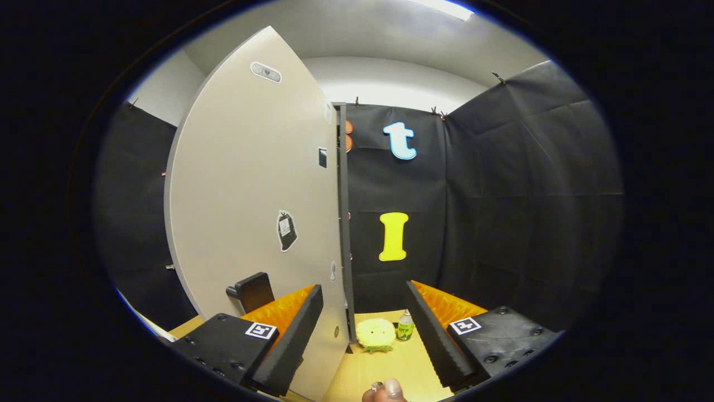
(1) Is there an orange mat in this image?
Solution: No.
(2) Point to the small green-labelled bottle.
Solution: (405, 326)
